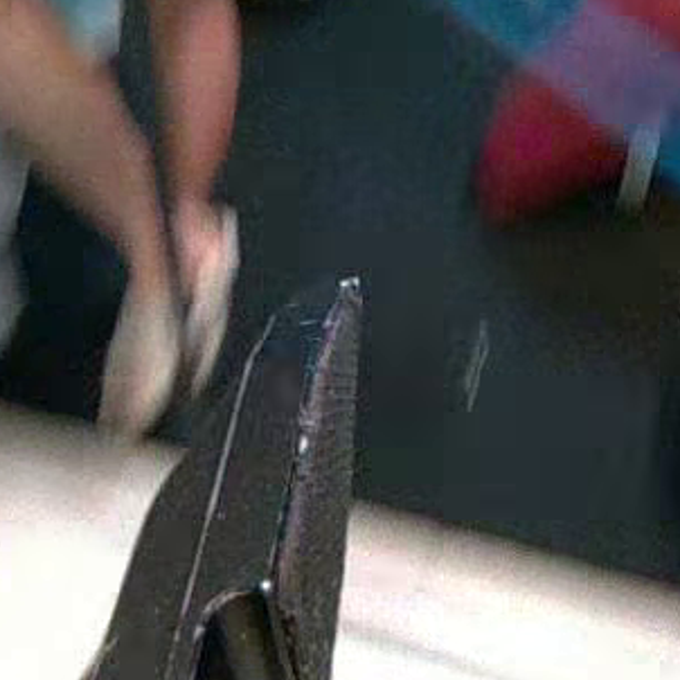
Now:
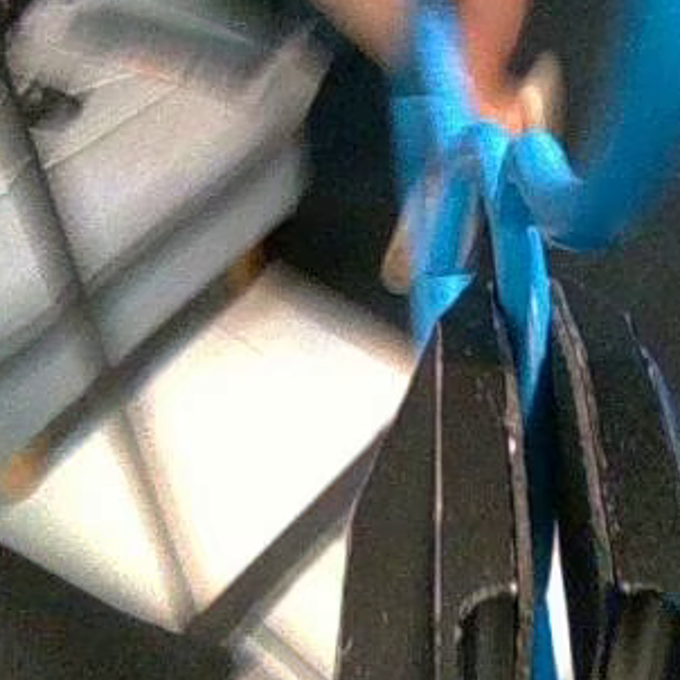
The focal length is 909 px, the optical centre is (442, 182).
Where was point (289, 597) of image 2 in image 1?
out of view
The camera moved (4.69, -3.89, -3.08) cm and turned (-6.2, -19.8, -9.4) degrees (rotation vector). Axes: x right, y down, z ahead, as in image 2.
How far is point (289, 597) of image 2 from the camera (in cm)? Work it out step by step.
Match in image 1: out of view, so can't triangulate
Estimated depth ≈ 89.2 cm
